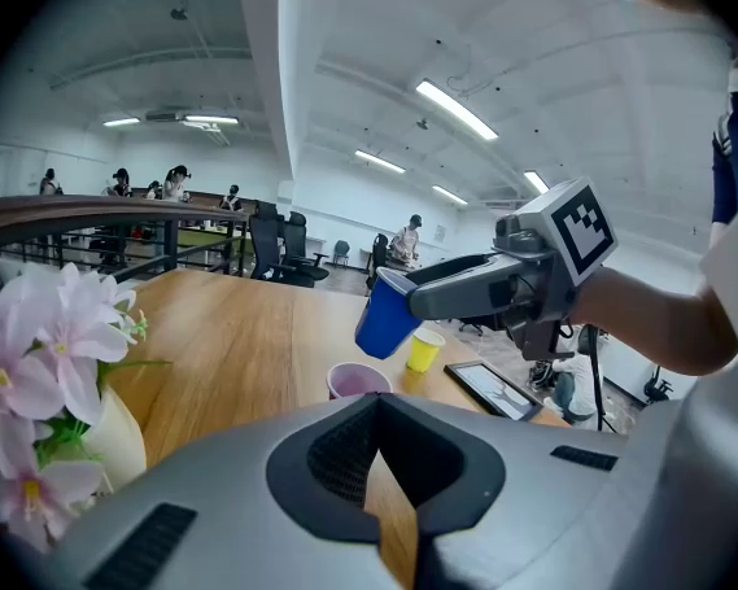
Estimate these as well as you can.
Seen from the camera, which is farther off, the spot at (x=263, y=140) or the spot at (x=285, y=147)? the spot at (x=263, y=140)
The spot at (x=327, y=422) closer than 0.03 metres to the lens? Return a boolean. false
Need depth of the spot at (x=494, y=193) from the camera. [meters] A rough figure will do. around 4.7 metres
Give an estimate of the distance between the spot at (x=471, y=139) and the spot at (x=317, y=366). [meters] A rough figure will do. around 4.5 metres
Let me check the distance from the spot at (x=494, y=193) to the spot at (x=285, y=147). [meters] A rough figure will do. around 5.4 metres
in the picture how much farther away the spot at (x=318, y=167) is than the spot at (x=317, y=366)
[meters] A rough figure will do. around 4.5 metres
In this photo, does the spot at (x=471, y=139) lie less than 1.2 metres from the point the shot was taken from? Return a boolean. false
